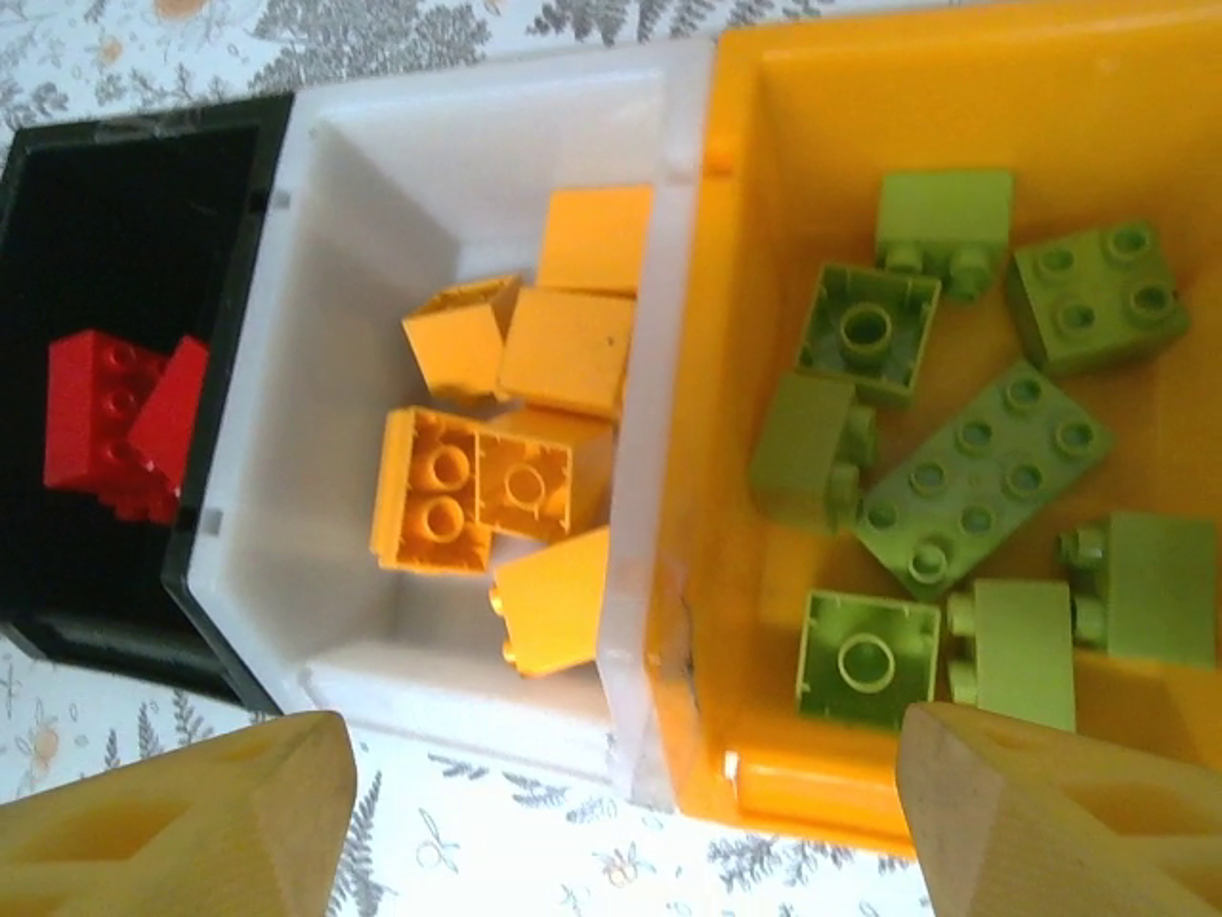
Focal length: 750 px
(1) Which image direction, left or right, takes a centred tool toward the orange bin located at 1093,96?
A. left
B. right
Solution: B
(2) Pulling the white translucent bin located at 417,180 toward the side edge of the photo it's closest to: left or right?
A. left
B. right
Solution: A
